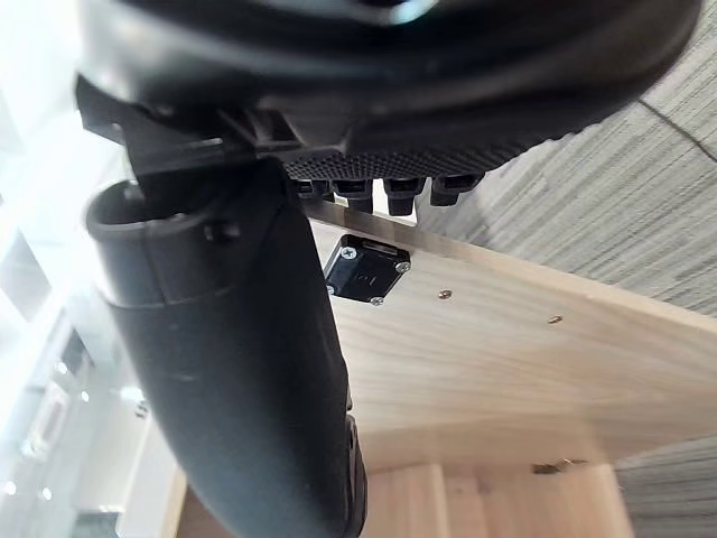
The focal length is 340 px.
- Give the depth of the surface at [502, 79] relative to the camera.
- About 44 millimetres.
- Report the point-to-point distance between the surface at [557, 193] and the surface at [401, 382].
- My estimate is 951 millimetres.
- Which one is closer to the lens, the surface at [401, 382] or the surface at [483, 305], in this image?
- The surface at [483, 305] sits closer.
- Tell me how far into the scene the surface at [557, 193] sits, measured from the camera.
- I'd estimate 1007 millimetres.
- Camera-to-surface at [301, 408] range?
- About 64 millimetres.
- distance the surface at [301, 408] and the surface at [502, 79]
- Somewhere around 62 millimetres.
